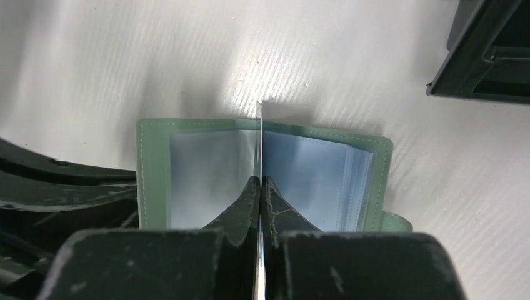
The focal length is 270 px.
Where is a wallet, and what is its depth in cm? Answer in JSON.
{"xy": [201, 155], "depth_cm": 18.0}
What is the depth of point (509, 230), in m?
0.151
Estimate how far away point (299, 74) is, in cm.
16.8
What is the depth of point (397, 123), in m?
0.157
